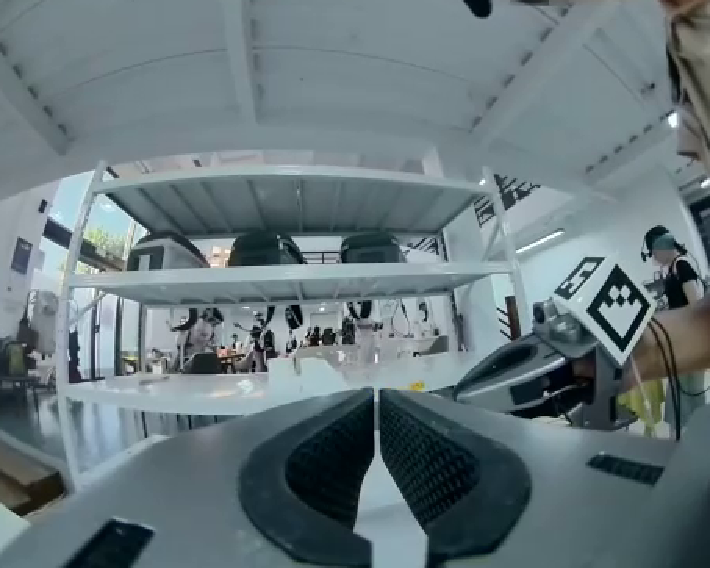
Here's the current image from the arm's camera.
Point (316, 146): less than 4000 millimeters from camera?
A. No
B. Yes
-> B
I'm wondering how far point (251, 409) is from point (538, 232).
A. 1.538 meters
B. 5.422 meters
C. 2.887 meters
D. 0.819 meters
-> B
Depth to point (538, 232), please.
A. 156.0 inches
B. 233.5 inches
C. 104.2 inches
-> A
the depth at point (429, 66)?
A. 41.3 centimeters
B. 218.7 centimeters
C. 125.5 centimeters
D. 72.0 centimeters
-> C
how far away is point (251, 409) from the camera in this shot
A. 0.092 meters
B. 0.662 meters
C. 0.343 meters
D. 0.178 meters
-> B
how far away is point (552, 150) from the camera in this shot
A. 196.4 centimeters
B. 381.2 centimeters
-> A
